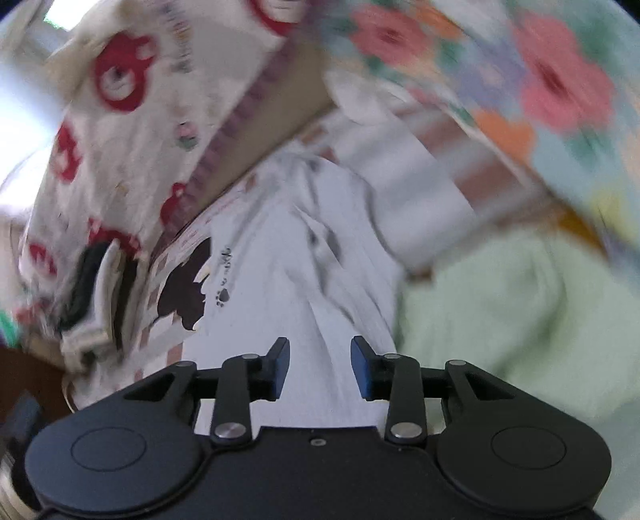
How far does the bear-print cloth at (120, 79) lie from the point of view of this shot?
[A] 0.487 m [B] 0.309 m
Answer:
A
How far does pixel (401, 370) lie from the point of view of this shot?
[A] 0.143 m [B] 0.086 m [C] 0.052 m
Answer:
B
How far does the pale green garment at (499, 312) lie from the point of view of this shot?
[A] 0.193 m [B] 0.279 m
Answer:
A
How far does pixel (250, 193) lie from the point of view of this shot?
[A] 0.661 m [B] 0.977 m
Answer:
A
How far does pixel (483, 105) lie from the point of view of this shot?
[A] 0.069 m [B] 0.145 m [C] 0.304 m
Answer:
C
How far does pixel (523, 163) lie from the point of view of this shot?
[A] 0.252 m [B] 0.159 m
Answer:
A
